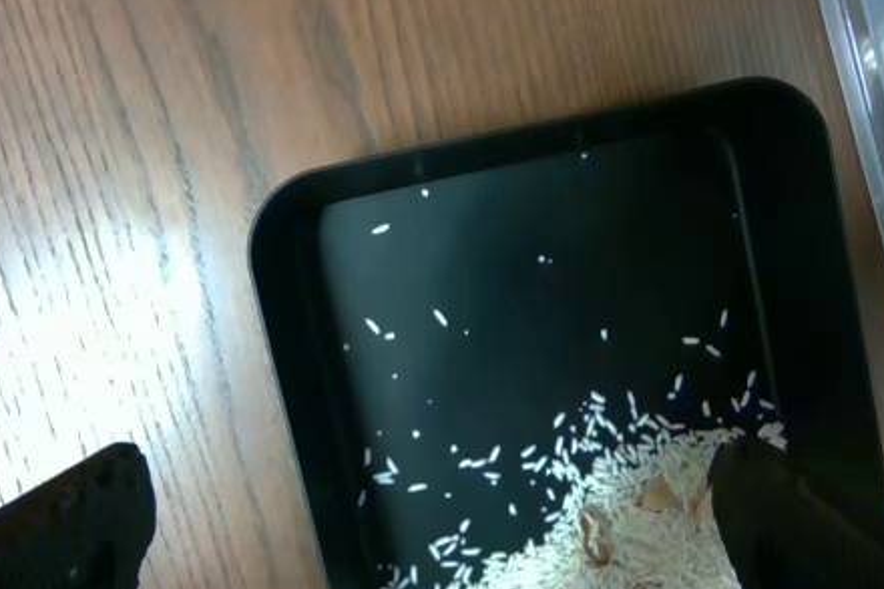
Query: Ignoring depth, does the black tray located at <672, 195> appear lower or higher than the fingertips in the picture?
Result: higher
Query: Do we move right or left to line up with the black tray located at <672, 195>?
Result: right
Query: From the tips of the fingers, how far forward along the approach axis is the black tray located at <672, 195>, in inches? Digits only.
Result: 6.2
